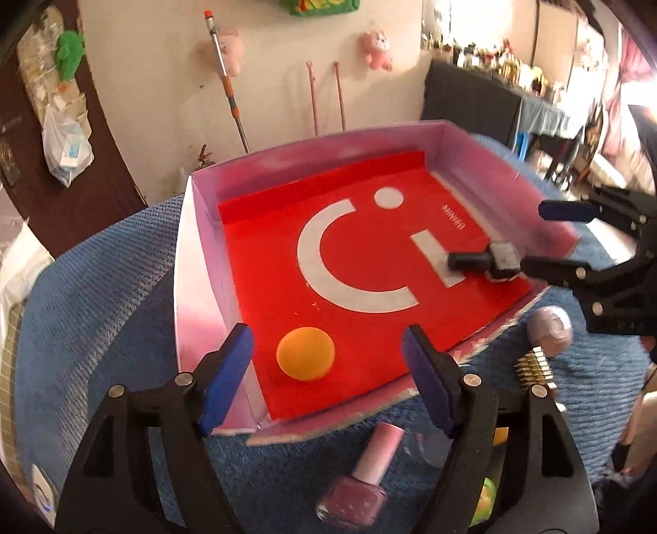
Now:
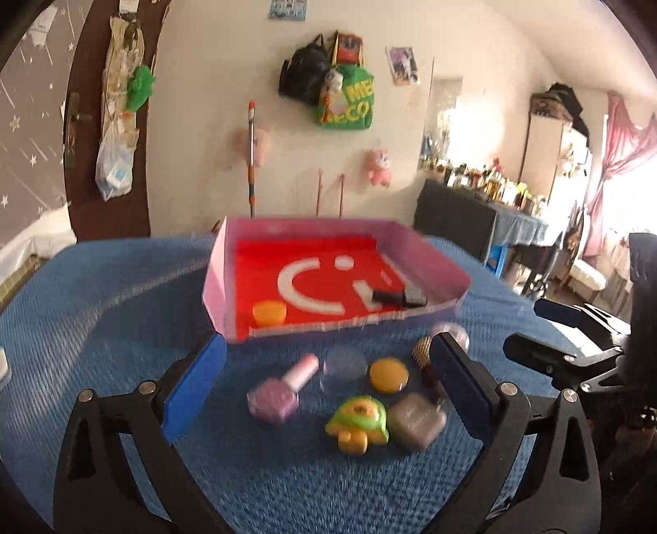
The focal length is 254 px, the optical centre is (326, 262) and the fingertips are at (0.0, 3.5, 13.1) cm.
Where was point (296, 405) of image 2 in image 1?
[382, 499]
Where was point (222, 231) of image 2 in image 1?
[188, 204]
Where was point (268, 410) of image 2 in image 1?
[350, 525]
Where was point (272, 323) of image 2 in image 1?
[317, 378]
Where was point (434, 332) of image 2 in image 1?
[540, 327]
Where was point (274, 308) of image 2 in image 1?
[312, 342]
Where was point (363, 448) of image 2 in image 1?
out of view
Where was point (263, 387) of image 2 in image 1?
[335, 494]
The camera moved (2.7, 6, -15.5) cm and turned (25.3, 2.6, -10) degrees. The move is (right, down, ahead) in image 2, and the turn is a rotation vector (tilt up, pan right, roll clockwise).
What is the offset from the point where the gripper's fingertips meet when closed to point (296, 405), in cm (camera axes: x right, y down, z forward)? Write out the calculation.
In image 1: (382, 499)
Lens distortion: too large to triangulate
Depth by eye ≈ 18.6 cm
Right of the camera ≈ -2.5 cm
Down from the camera ≈ 11.9 cm
From the fingertips = (right, down, depth) − fingertips = (-2.5, 11.9, 18.6) − (0.0, 3.5, 13.1) = (-2.5, 8.4, 5.5) cm
Is that point where the fingertips would close? no
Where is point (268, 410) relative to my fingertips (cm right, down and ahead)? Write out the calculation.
In image 1: (350, 525)
Lens distortion: too large to triangulate
Depth by eye ≈ 16.9 cm
Right of the camera ≈ -4.5 cm
Down from the camera ≈ 11.5 cm
From the fingertips = (right, down, depth) − fingertips = (-4.5, 11.5, 16.9) − (0.0, 3.5, 13.1) = (-4.5, 8.0, 3.8) cm
Is that point where the fingertips would close? no
